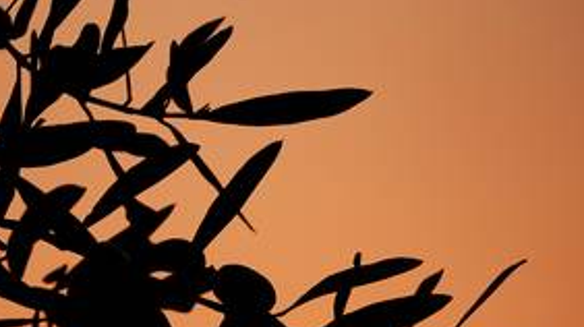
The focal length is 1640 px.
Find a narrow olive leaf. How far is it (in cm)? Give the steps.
Location: (286, 106)
Edge pixels: (195, 116), (369, 96)
Apparent size = √((369 − 195)² + (116 − 96)²) = 175 px
Actual size ≈ 5.2 cm
Depth = focal length × actual size / apparent size = 1640 × 5.2 / 175 = 48.7 cm
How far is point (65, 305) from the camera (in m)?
0.457
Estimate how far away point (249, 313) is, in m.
0.499
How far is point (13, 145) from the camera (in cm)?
49.2
